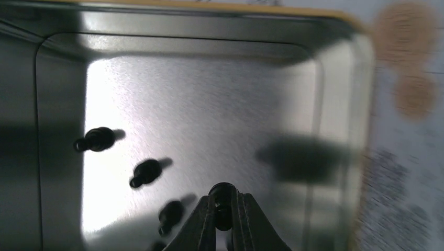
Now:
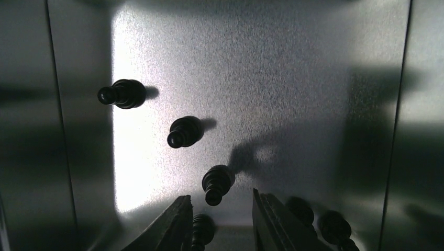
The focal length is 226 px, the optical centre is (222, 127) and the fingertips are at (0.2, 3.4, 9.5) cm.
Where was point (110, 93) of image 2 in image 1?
[84, 143]
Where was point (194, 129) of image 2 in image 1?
[153, 171]
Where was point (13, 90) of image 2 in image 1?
out of view
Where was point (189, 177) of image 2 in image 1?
[148, 208]
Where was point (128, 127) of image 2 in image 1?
[97, 165]
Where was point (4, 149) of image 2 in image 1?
out of view
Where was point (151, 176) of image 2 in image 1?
[116, 206]
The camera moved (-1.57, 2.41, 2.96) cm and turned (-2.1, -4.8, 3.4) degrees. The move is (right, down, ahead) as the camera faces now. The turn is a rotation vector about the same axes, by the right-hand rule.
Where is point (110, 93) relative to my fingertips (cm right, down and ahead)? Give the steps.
In image 1: (84, 143)
Lens distortion: small
Corrected for the turn = (84, 143) rotated by (2.1, 4.8, -3.4) degrees = (110, 141)
Disparity in y = 141 − 93 = 48 px
Pixels from centre = 141 − 127 = 14 px
Depth = (focal length × move down − pixels from centre × move ahead) ÷ disparity = (226 × 2.41 − 14 × 2.96) ÷ 48 = (544.66 − 41.44) ÷ 48 = 503.22 ÷ 48 = 10.5 cm
Right of the camera = (x − centre x) × depth ÷ focal length = (110 − 222) × 10.5 ÷ 226 = -5.2 cm
Down from the camera = (y − centre y) × depth ÷ focal length = (93 − 127) × 10.5 ÷ 226 = -1.6 cm
From the fingertips = (right, down, depth) − fingertips = (-5.2, -1.6, 10.5) − (0.2, 3.4, 9.5) = (-5.4, -5.0, 1.0) cm
Between the fingers? no
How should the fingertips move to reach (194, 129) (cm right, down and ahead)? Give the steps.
In image 1: (153, 171)
Lens distortion: small
Corrected for the turn = (153, 171) rotated by (2.1, 4.8, -3.4) degrees = (176, 165)
Disparity in y = 165 − 129 = 36 px
Pixels from centre = 165 − 127 = 38 px
Depth = (focal length × move down − pixels from centre × move ahead) ÷ disparity = (226 × 2.41 − 38 × 2.96) ÷ 36 = (544.66 − 112.48) ÷ 36 = 432.18 ÷ 36 = 12.0 cm
Right of the camera = (x − centre x) × depth ÷ focal length = (194 − 222) × 12.0 ÷ 226 = -1.5 cm
Down from the camera = (y − centre y) × depth ÷ focal length = (129 − 127) × 12.0 ÷ 226 = 0.1 cm
From the fingertips = (right, down, depth) − fingertips = (-1.5, 0.1, 12.0) − (0.2, 3.4, 9.5) = (-1.7, -3.3, 2.5) cm
Between the fingers? no
